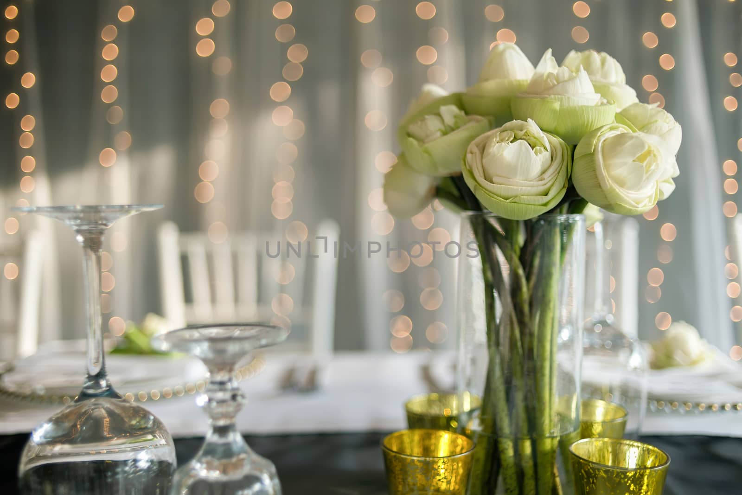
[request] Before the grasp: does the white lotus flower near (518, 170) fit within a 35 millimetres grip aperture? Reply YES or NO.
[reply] NO
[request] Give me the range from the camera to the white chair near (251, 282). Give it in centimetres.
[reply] 184.8 centimetres
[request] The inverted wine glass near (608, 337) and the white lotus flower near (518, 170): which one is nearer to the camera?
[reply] The white lotus flower
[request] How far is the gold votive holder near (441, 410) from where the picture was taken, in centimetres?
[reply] 73.2 centimetres
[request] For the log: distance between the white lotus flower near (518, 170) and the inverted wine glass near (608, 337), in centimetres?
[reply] 22.9 centimetres
